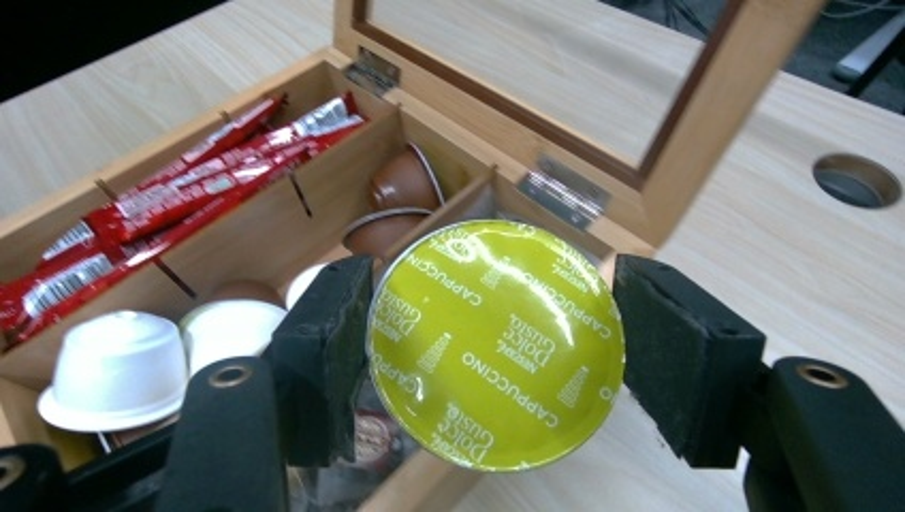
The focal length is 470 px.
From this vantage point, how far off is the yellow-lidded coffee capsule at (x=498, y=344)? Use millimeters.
about 85 mm
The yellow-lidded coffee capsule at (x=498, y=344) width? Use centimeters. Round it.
about 5 cm
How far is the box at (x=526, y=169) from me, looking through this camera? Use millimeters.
about 216 mm
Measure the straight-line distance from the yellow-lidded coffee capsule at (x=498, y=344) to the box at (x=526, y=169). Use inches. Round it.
about 6 in
